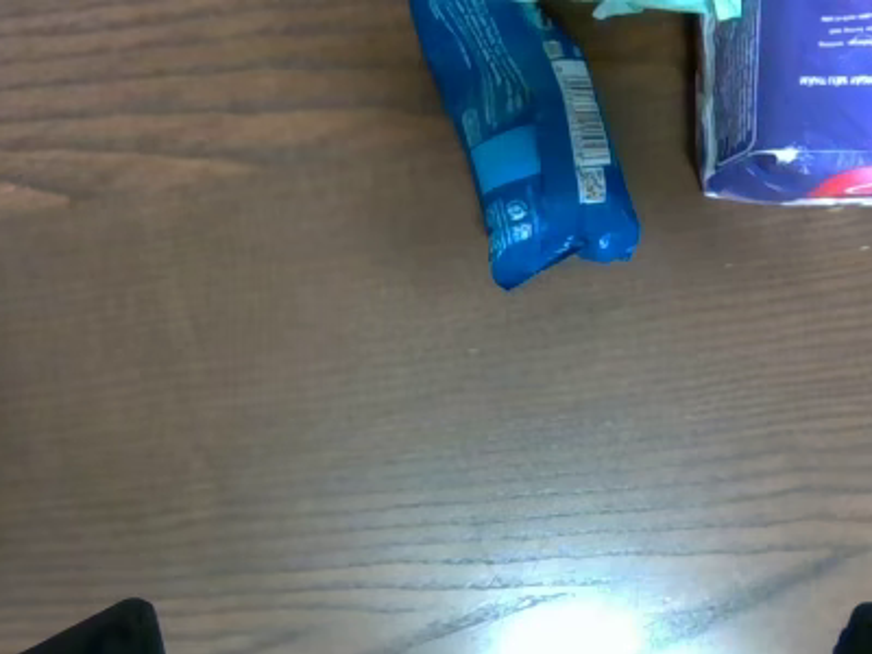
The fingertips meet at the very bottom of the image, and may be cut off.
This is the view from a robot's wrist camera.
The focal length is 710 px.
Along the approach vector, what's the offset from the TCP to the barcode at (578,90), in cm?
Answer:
around 18.2 cm
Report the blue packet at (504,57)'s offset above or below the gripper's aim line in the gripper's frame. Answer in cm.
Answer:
6.9 cm up
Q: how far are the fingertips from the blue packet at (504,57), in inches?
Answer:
around 7.9 in
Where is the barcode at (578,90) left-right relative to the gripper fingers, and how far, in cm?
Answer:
2.8 cm to the right
